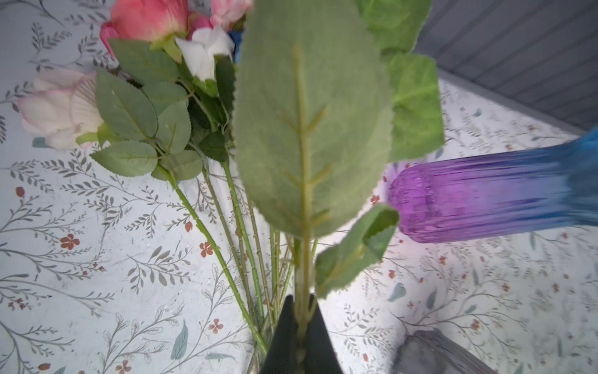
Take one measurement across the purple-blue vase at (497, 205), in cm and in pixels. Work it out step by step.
True size ≈ 7.4 cm
Edge pixels: (492, 154), (501, 235)
Apparent size = sqrt((501 - 492)^2 + (235 - 154)^2) = 81 px
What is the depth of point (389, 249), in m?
0.306
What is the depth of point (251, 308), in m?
0.241
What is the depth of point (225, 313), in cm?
23.6
